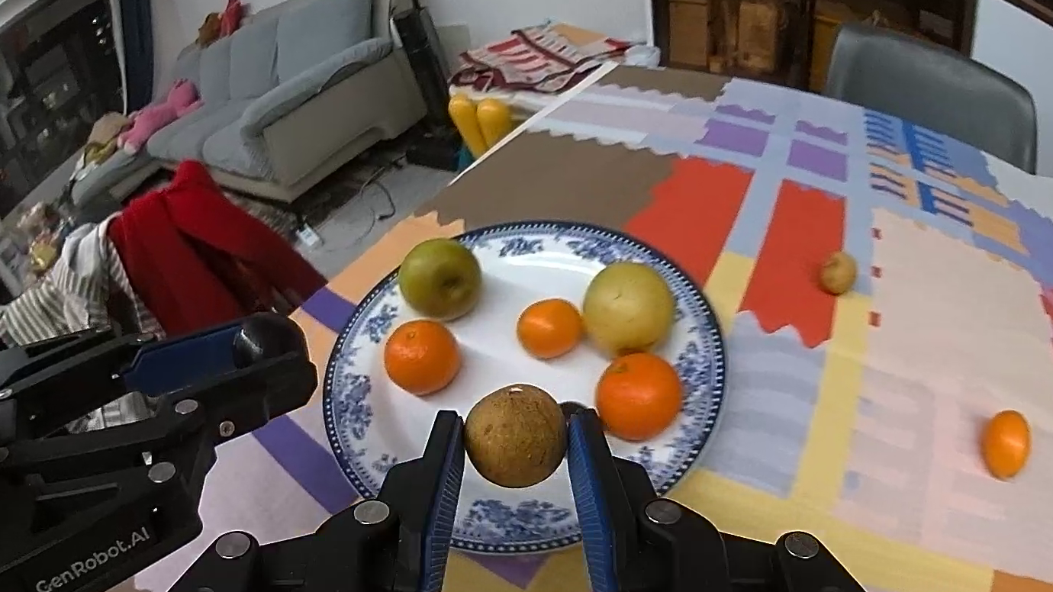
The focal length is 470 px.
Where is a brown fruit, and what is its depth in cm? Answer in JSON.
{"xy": [514, 427], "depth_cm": 11.1}
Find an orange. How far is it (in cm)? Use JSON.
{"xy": [637, 397], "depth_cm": 19.1}
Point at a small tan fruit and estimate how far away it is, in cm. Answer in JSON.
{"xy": [836, 276], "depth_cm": 24.1}
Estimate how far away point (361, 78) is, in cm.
170.2
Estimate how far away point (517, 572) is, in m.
0.176
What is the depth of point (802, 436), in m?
0.193
